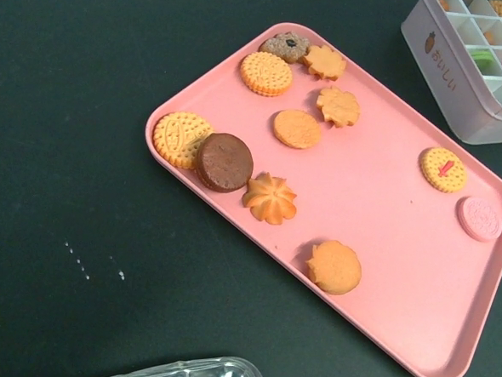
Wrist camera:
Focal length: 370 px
### How wide is the orange cookie at <296, 128>, for grasping purposes? [millimeters]
42 mm

### Determine whether the dark brown cookie at <224, 159> or the tray at <369, 204> is closer to the camera.
the dark brown cookie

### Measure the dark brown cookie at <224, 159> to the pale pink cookie at <479, 220>, straight line. [millimeters]
241 mm

### Does a 79 mm opening suffice to grasp the dark brown cookie at <224, 159> across its width?
yes

